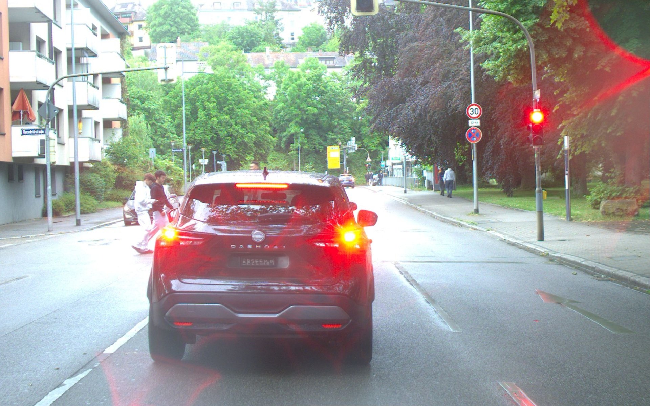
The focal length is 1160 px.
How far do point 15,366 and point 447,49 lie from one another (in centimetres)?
4464

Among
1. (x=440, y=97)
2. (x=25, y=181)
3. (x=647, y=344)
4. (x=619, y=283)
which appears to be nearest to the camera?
(x=647, y=344)

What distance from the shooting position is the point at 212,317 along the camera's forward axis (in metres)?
8.77

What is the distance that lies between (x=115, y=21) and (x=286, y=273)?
6518cm

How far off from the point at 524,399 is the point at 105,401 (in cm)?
295

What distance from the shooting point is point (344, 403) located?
27.0 feet

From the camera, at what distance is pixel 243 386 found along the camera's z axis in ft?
28.6

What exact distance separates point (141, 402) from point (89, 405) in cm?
40

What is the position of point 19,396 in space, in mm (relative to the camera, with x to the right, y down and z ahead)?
(-2162, 1398, 8272)

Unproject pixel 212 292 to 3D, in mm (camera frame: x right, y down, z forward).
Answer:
(-840, 707, 8797)

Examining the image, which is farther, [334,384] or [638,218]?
[638,218]

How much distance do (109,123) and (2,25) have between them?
26393 millimetres

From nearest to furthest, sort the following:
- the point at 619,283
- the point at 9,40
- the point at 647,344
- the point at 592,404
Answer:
1. the point at 592,404
2. the point at 647,344
3. the point at 619,283
4. the point at 9,40

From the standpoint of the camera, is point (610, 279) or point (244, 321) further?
point (610, 279)

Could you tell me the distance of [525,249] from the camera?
25568mm

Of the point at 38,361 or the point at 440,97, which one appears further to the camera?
the point at 440,97

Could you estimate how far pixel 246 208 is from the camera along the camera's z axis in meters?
8.90

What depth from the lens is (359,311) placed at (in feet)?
29.1

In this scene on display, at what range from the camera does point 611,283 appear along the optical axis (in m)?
17.9

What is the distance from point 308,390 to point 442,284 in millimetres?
8950

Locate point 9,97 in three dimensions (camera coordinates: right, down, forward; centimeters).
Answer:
(-1140, -367, 4228)

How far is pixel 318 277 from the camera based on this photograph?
28.9ft

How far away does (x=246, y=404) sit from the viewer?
321 inches
